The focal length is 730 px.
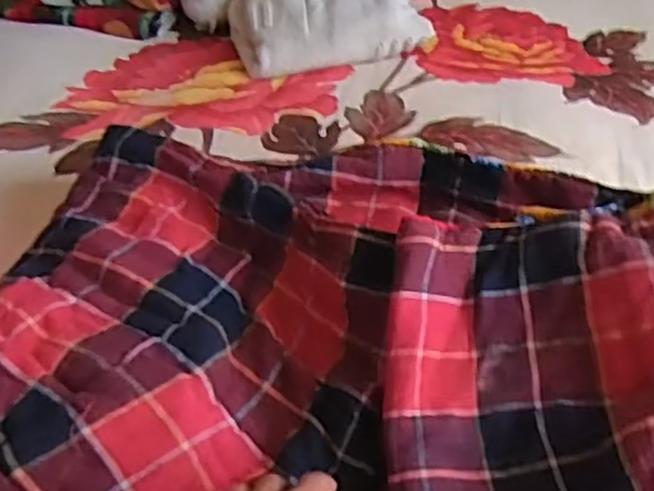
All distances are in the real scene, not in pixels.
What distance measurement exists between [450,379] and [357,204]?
291mm

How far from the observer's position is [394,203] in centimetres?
82.4

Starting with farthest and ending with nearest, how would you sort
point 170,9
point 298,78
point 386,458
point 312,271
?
point 170,9
point 298,78
point 312,271
point 386,458

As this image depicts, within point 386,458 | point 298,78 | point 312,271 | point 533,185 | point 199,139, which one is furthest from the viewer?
point 298,78

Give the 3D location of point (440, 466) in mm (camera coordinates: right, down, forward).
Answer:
(83, 159, 545)

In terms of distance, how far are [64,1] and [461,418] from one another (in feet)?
3.429

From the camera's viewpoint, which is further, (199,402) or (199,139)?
(199,139)

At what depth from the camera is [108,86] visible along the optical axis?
1133mm

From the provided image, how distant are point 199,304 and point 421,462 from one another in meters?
0.249

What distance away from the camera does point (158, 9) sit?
4.094ft

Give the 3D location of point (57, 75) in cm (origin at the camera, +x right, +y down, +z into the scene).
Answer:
(-42.7, -27.3, 117.3)

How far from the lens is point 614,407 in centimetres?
54.2

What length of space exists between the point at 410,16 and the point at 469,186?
432mm

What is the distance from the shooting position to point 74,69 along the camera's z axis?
118.2 centimetres

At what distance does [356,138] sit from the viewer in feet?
3.224

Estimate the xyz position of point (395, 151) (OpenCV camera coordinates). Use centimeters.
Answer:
(7.7, -10.6, 81.2)

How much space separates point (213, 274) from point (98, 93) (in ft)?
1.783

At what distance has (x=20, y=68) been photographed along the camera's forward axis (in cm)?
119.4

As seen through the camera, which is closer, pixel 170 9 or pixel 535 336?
pixel 535 336

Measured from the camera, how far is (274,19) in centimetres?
113.1

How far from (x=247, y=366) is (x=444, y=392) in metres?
0.180

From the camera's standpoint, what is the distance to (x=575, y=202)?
762 millimetres

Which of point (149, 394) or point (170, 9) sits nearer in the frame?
point (149, 394)
